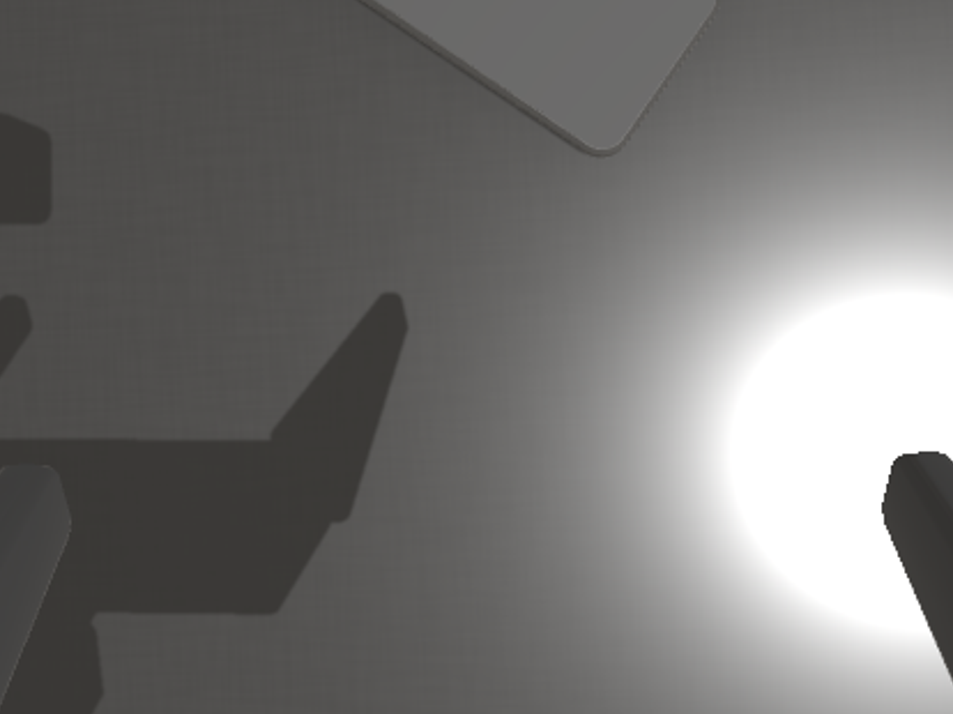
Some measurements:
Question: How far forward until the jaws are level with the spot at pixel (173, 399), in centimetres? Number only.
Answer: 21.9

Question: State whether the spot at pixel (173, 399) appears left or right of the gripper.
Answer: left

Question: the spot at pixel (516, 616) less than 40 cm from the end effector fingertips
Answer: Yes.

